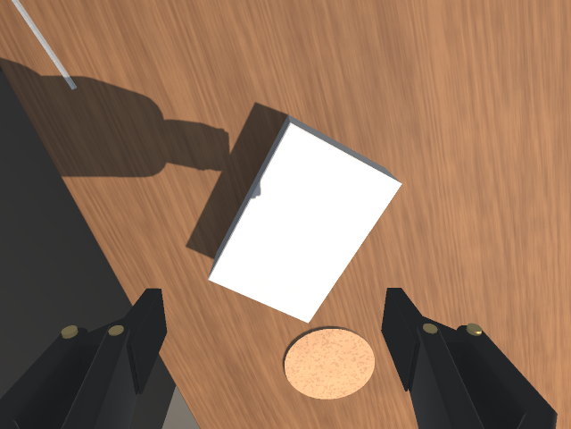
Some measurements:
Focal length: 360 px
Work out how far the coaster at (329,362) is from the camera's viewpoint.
37.3 cm.
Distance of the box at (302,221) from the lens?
26.8 cm.
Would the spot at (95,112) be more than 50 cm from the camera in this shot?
No.
